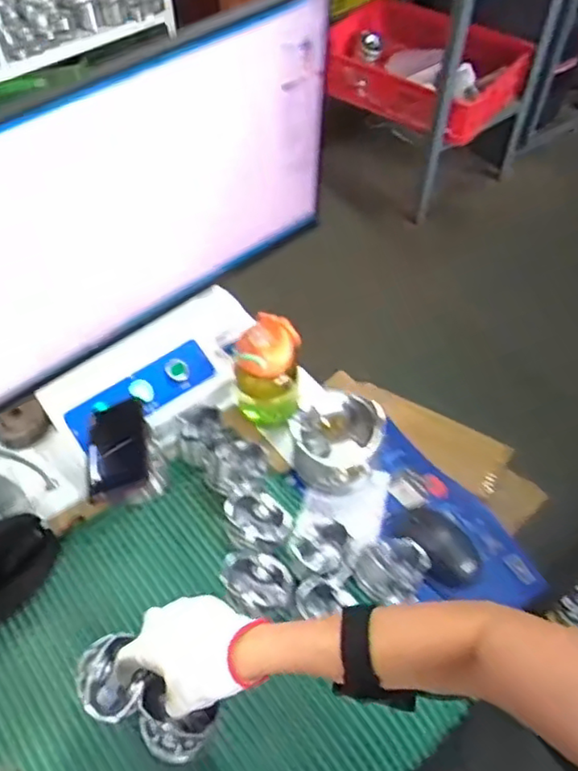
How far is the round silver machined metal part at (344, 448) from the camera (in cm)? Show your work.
Opposite edges: (336, 390), (336, 495)
True span ≈ 13.8 cm
Span in pixels = 495 - 390 = 105 px
Focal length ≈ 620 px
Depth = focal length · true span / span in pixels = 620 · 13.8 / 105 = 81.5 cm
